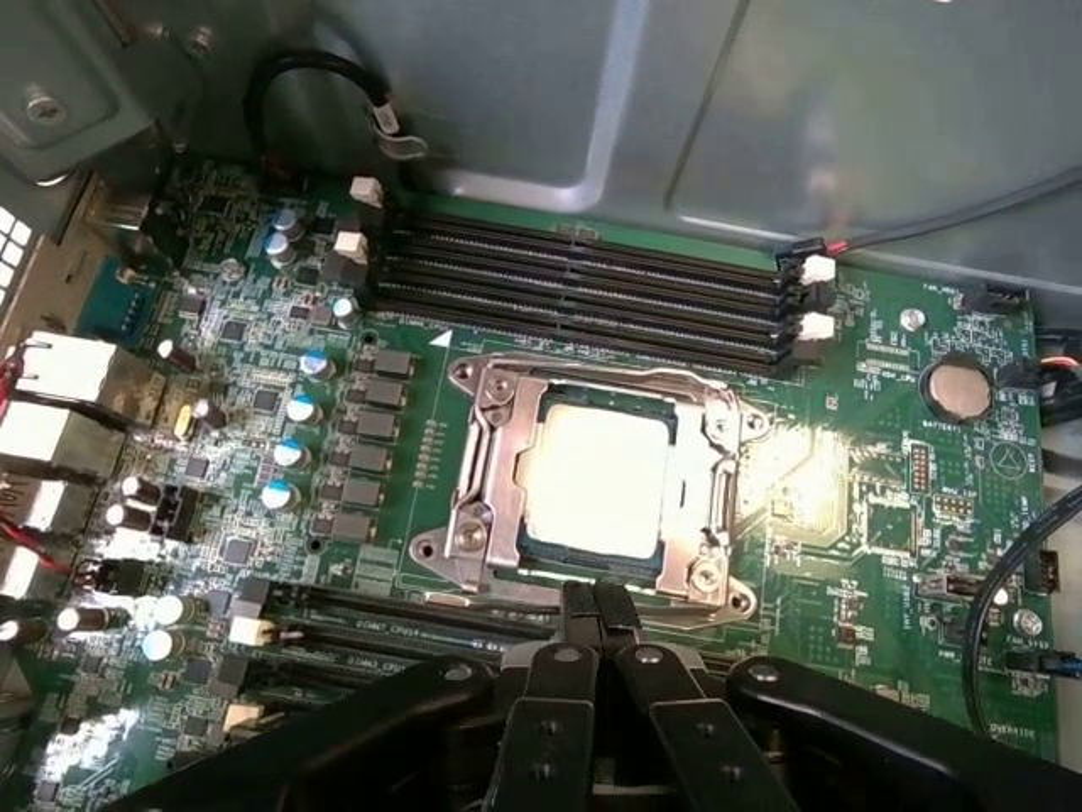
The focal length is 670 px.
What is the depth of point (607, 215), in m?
0.227
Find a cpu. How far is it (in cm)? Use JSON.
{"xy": [594, 482], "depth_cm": 19.6}
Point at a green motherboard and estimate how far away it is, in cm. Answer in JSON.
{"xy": [881, 491], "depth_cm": 20.7}
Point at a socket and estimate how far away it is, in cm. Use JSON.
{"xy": [479, 491], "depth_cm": 19.6}
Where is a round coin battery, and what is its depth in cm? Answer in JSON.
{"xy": [959, 389], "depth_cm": 21.4}
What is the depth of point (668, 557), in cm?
19.2
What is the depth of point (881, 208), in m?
0.201
